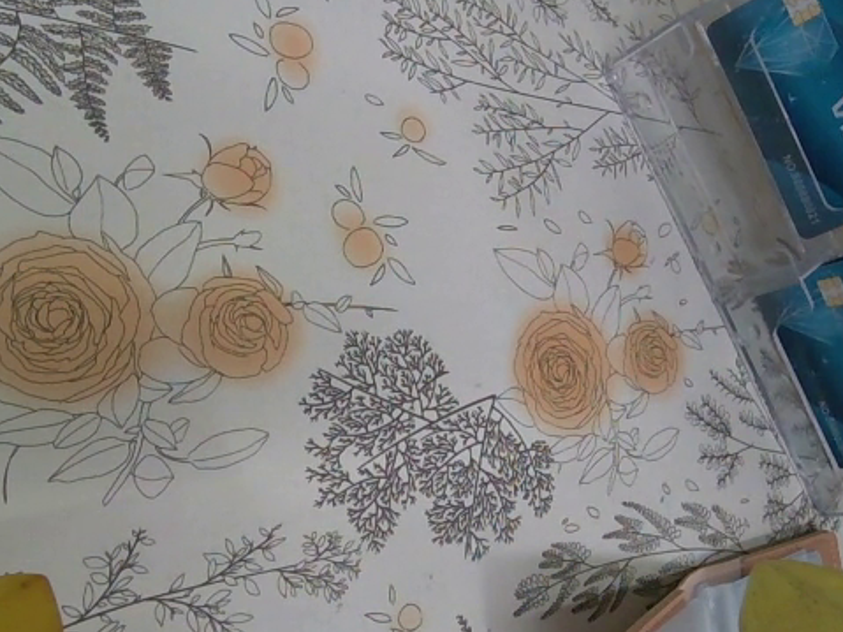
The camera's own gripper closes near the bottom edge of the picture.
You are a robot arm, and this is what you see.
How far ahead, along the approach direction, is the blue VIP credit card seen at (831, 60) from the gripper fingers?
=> 0.178 m
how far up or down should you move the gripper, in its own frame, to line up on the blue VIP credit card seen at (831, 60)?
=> Up 0.060 m
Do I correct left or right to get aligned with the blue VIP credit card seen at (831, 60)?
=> Right
